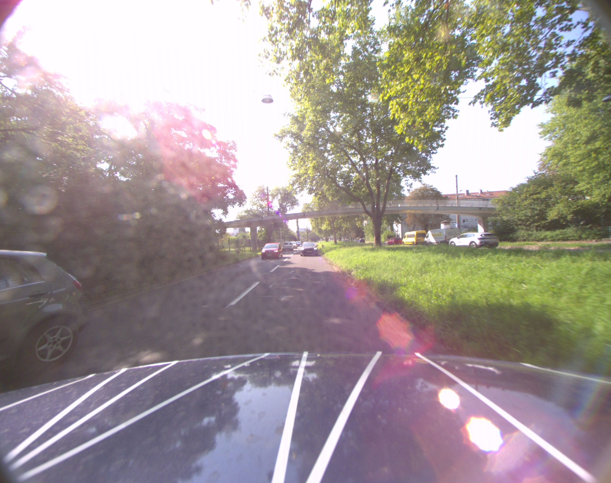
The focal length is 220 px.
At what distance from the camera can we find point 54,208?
5.09 metres

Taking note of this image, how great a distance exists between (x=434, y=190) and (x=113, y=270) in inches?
2233

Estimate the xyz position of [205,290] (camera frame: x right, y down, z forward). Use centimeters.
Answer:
(-360, 176, 783)

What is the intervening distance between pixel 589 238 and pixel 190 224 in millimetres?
32532

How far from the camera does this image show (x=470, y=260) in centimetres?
840

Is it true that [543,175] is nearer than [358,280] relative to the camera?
No

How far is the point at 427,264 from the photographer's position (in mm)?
7736

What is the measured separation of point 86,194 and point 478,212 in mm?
40989

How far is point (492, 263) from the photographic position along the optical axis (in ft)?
24.7

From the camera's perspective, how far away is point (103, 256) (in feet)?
20.9

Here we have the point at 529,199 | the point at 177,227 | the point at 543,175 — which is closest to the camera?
the point at 177,227

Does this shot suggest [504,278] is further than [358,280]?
No

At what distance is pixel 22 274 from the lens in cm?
270

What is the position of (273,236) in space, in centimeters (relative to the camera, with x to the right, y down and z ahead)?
(-572, -85, 3886)

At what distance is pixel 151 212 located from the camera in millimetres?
8091

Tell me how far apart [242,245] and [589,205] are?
3538 centimetres

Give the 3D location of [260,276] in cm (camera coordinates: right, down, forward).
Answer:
(-224, 171, 1070)

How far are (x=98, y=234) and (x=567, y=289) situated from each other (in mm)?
11359

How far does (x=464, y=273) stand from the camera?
628 cm

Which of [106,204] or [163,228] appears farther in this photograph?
[163,228]

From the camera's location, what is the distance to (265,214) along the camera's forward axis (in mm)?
38054

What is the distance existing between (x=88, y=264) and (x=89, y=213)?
1.38 m

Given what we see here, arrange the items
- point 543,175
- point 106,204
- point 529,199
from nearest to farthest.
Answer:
point 106,204 < point 529,199 < point 543,175
